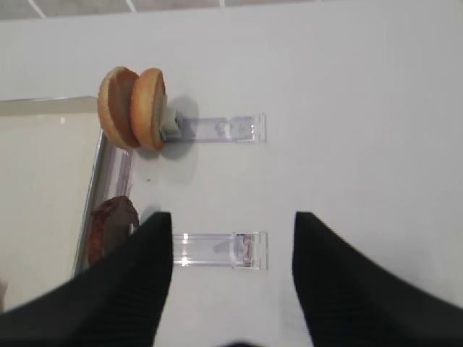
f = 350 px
Question: What's the distance from my viewpoint to the tray at (51, 173)?
[a] 44 cm
[b] 28 cm
Answer: [a] 44 cm

Question: Euclidean distance, fingertips → the meat patty at (111, 228)?
[a] 13 cm
[b] 23 cm
[c] 4 cm
[d] 7 cm
Answer: [b] 23 cm

Question: does the gripper need to shift right to line up with the tray at (51, 173)
[a] No
[b] Yes
Answer: [a] No

